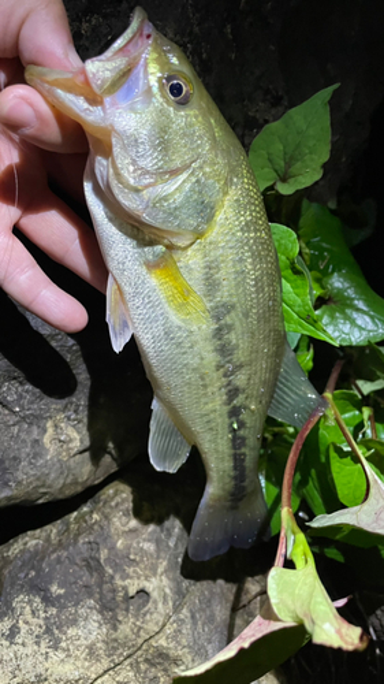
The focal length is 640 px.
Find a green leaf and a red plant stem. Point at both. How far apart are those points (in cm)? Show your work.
Green leaf: at (309, 597), depth: about 26.0 cm
Red plant stem: at (297, 454), depth: about 33.6 cm
Difference in the image plane: about 4.5 cm
Depth difference = 33.6 - 26.0 = 7.6 cm
Straight-line distance = sqrt(difference in the image plane^2 + depth difference^2) = sqrt(4.5^2 + 7.6^2) = 8.8 cm
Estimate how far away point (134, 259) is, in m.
0.302
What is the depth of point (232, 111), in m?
0.392
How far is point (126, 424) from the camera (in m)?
0.408
